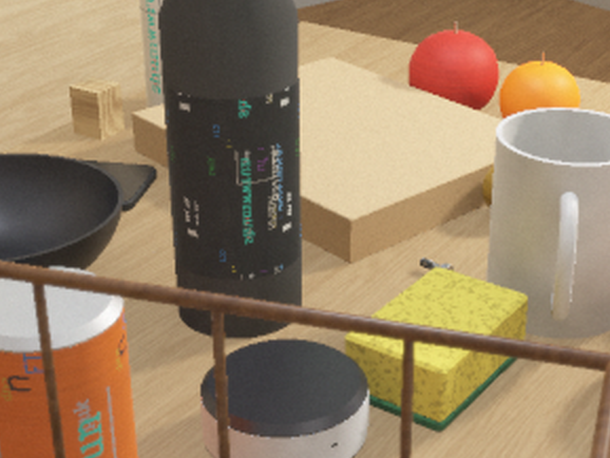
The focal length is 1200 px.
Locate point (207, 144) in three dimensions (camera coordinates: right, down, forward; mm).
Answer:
(-52, -46, 656)

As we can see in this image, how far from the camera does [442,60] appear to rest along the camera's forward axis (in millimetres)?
981

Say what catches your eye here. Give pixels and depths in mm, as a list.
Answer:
- mug [566, 207]: 644 mm
- bottle [231, 87]: 639 mm

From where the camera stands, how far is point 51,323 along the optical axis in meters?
0.493

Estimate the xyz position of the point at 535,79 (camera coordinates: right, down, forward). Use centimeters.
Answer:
(18.4, -12.0, 94.7)

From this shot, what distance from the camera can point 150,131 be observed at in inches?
36.76

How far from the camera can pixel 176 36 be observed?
0.637 metres

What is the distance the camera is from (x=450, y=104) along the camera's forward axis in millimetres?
960

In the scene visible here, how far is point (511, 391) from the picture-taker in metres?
0.656

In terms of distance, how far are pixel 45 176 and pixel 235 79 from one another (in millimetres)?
241

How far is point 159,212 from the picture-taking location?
2.834 feet

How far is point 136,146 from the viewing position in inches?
37.72
